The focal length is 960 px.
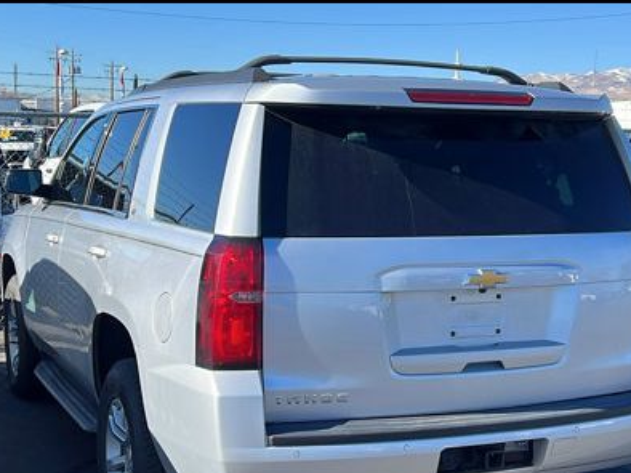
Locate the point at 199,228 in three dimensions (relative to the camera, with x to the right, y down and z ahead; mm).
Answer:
(-416, -28, 3483)

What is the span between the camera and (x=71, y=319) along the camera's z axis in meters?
4.96

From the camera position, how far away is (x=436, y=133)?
3.60 m

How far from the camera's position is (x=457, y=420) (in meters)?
3.40

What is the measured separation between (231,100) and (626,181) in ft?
5.40

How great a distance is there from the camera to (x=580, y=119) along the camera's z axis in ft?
12.8

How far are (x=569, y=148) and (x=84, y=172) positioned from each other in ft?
8.75

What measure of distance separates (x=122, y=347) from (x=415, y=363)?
5.16 feet

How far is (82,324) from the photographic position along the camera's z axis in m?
4.71

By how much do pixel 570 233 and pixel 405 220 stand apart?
2.32ft

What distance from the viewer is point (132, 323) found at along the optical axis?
12.8ft

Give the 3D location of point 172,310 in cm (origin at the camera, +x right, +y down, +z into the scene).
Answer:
(-52, 27, 349)

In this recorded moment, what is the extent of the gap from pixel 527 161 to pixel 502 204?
0.81 feet

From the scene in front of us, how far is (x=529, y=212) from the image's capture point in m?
3.64

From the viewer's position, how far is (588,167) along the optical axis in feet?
12.7

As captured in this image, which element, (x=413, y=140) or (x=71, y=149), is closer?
(x=413, y=140)

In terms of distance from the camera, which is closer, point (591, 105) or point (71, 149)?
point (591, 105)

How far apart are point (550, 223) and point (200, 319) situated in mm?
1390

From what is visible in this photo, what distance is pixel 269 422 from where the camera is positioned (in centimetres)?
324

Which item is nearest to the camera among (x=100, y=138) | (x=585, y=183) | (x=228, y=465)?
(x=228, y=465)

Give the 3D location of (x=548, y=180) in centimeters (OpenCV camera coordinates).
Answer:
(92, -22, 375)

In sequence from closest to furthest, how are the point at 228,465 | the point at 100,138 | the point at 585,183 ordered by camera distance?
the point at 228,465, the point at 585,183, the point at 100,138
